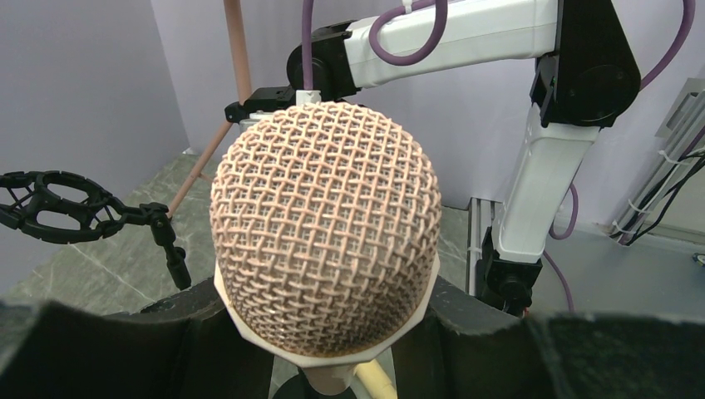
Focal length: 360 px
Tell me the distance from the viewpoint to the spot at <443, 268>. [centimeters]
63.8
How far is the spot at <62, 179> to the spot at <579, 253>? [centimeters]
79.4
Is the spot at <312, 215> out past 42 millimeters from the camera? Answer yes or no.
Yes.
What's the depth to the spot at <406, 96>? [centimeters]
69.0
